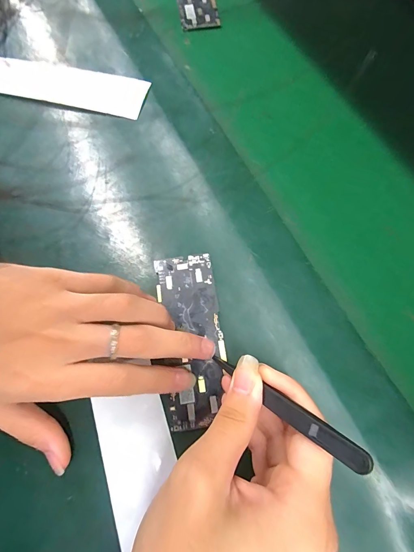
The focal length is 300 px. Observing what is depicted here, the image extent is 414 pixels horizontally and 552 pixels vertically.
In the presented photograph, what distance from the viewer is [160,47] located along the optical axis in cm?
32.0

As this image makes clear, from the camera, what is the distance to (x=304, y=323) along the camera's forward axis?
221 millimetres

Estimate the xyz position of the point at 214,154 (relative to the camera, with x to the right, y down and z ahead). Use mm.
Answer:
(6, -110, 273)

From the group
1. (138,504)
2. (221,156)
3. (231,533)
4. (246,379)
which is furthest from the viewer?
(221,156)

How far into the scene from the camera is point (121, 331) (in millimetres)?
184

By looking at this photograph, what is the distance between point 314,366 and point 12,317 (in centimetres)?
19.4

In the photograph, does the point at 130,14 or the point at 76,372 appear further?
the point at 130,14

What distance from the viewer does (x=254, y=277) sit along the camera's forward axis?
235 mm

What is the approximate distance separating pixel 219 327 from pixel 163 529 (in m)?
0.12

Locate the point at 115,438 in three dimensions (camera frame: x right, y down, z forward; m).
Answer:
(-0.063, 0.111, 0.206)

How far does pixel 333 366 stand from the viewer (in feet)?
0.69

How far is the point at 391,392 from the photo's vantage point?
0.21m

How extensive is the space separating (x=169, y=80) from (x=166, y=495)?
0.34 metres

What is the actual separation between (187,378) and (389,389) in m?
0.14

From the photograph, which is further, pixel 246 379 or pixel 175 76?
pixel 175 76

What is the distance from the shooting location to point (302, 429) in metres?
0.15

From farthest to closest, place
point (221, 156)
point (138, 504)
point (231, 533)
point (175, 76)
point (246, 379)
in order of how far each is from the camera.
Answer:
point (175, 76), point (221, 156), point (138, 504), point (246, 379), point (231, 533)

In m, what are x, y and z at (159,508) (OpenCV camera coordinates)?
(-0.022, 0.109, 0.141)

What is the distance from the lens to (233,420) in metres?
0.16

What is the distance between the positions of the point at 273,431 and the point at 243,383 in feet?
0.13

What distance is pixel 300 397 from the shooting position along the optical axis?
165 mm

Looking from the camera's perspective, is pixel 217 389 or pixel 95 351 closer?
pixel 95 351

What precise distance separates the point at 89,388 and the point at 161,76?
0.969 feet
